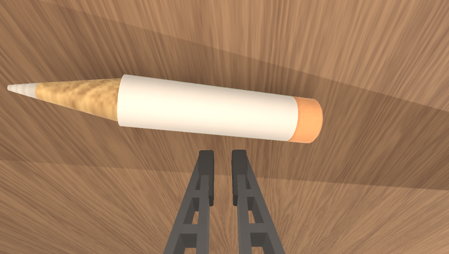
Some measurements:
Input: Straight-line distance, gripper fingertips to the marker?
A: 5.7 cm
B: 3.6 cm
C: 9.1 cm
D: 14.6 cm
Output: B
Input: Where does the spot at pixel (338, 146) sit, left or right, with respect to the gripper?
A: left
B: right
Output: B
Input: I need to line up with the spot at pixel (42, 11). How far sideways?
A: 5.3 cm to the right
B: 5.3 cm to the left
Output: B
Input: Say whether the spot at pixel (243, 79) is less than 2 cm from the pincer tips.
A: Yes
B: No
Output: B
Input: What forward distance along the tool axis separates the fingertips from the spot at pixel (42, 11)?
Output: 1.1 cm.
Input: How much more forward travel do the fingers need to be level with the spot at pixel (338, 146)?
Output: 1.8 cm.
